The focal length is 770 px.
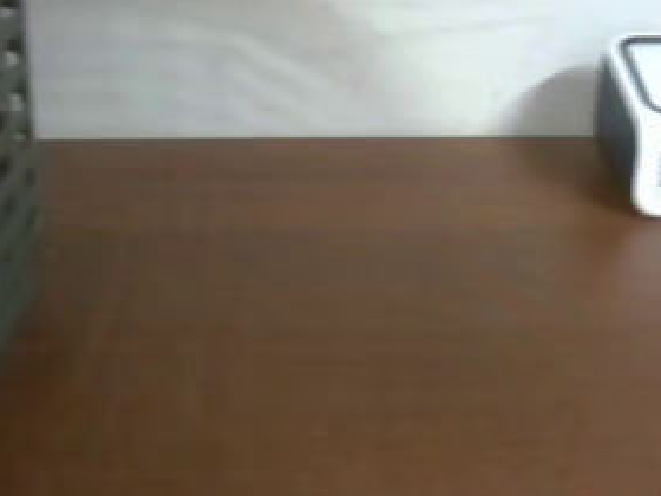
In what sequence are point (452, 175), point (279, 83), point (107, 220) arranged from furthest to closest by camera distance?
point (279, 83), point (452, 175), point (107, 220)

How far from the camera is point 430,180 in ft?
1.846

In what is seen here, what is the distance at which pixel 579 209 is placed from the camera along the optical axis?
52.5 centimetres

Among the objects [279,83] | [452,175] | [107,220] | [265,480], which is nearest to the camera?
[265,480]

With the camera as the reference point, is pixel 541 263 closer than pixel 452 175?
Yes

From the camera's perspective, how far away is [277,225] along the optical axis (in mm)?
504

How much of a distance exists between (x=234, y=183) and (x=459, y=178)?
16.4 centimetres

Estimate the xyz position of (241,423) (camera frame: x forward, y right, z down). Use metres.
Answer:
(0.351, -0.041, 0.080)

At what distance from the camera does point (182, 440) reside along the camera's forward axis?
13.44 inches

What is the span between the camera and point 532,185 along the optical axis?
555mm

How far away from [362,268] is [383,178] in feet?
0.404

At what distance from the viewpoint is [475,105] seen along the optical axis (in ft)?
2.037

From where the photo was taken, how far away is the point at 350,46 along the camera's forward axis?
1.948 ft

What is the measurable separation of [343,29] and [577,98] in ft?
0.640

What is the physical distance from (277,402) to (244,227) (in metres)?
0.168

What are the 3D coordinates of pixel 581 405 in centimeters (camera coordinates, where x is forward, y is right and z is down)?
(36.5, 11.7, 7.3)

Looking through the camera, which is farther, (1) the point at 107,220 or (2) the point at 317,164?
(2) the point at 317,164

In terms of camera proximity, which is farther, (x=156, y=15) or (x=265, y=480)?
(x=156, y=15)

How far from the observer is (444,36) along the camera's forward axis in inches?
23.29

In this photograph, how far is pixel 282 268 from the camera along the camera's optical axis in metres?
0.462

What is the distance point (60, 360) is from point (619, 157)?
1.286 ft

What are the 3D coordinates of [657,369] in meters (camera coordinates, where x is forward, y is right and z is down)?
(0.387, 0.161, 0.060)

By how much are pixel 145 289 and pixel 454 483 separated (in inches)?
8.33
